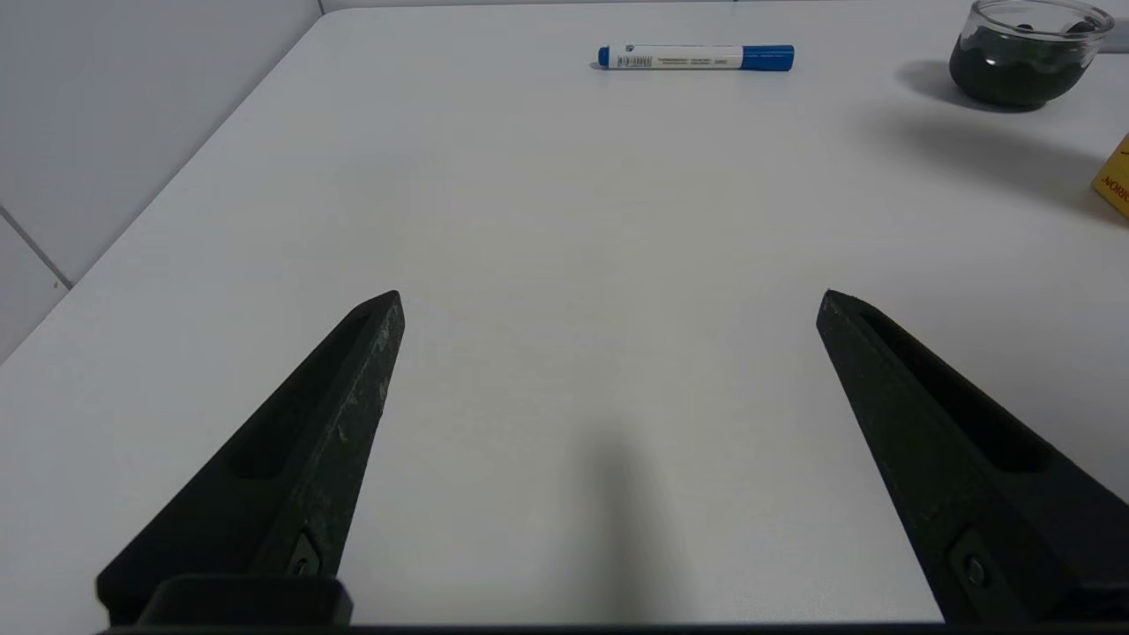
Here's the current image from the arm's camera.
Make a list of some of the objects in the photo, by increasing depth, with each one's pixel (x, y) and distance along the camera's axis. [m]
- glass jar: [1007, 53]; 0.344 m
- blue whiteboard marker: [756, 57]; 0.412 m

